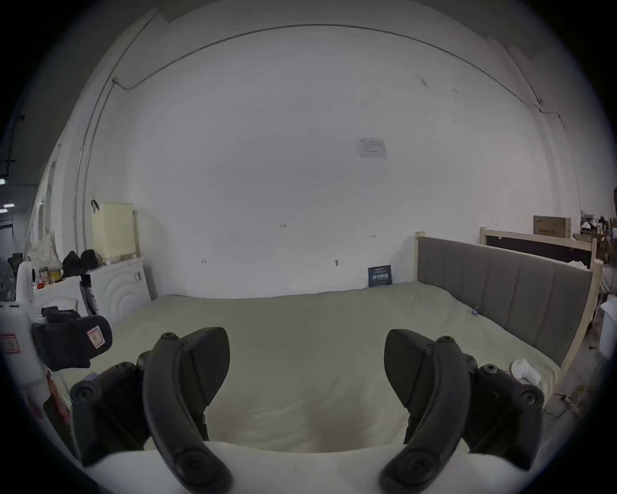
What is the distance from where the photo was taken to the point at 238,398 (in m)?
0.369

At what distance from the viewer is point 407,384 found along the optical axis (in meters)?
0.064

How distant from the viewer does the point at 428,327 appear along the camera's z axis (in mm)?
578

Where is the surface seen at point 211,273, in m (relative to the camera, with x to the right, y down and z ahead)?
(-0.733, 0.196, 1.245)

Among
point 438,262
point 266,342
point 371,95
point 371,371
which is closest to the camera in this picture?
point 371,371

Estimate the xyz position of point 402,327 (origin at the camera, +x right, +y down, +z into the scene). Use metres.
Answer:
(0.383, 0.325, 0.638)

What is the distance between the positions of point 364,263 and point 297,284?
0.492m

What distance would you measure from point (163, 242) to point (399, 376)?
5.643 ft

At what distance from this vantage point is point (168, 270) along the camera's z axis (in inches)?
49.22

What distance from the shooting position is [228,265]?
1236 millimetres

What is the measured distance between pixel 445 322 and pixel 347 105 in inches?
58.92

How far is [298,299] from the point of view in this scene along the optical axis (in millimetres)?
1113

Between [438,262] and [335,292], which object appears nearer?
[438,262]

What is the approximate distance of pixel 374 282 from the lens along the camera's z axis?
1244 millimetres

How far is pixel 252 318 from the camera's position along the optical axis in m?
0.872

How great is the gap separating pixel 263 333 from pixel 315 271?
599mm

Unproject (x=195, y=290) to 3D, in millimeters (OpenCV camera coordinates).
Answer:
(-907, 348, 1263)

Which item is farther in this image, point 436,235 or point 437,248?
point 436,235

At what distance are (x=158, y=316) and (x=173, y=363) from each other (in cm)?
121.3

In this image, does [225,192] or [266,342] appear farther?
[225,192]

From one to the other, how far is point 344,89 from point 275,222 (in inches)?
46.94

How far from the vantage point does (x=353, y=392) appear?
1.259 feet

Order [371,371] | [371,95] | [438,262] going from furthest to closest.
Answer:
[371,95]
[438,262]
[371,371]
